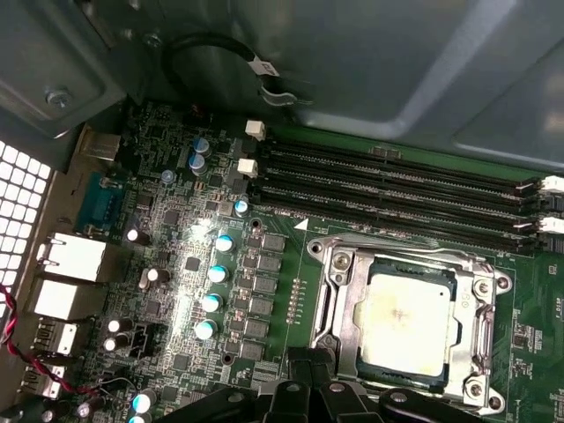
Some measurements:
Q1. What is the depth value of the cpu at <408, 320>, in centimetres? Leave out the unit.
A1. 16.1

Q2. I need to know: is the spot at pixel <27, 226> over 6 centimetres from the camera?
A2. yes

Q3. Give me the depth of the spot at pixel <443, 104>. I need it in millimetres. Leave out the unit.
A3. 148

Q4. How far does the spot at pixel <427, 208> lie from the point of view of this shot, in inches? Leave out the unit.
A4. 7.0

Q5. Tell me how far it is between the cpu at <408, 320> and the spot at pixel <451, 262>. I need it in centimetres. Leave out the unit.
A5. 3.8

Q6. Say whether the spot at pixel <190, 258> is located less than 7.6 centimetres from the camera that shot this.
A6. no

